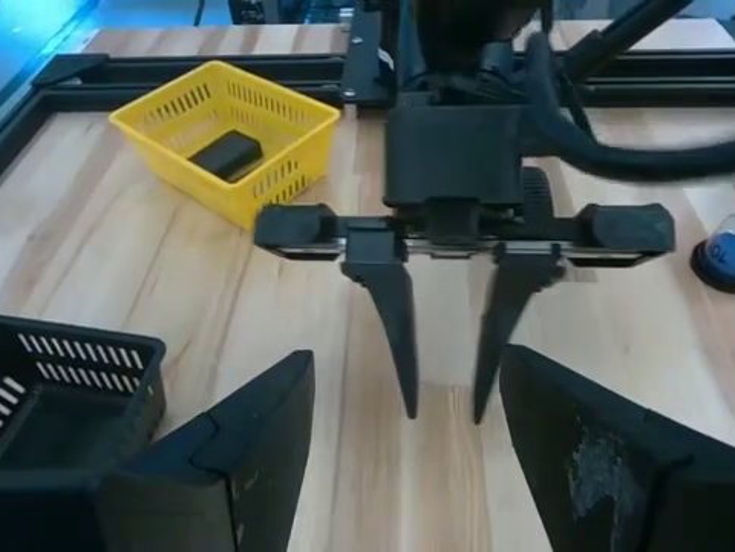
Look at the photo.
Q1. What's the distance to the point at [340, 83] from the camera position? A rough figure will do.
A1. About 492 mm

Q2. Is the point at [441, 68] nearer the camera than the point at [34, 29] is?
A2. Yes

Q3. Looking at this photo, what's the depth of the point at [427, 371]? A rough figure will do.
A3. About 297 mm

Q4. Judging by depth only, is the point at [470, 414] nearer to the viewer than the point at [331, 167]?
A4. Yes

